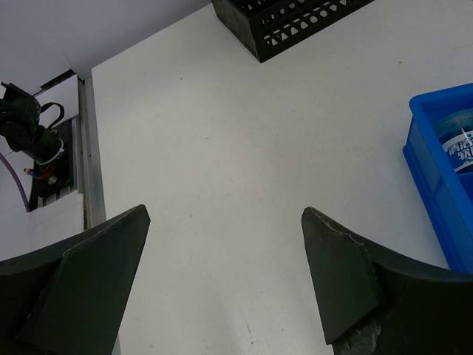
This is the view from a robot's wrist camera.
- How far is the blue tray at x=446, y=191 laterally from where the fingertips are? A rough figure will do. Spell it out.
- Right twenty centimetres
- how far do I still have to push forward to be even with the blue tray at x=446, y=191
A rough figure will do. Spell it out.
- Eight centimetres
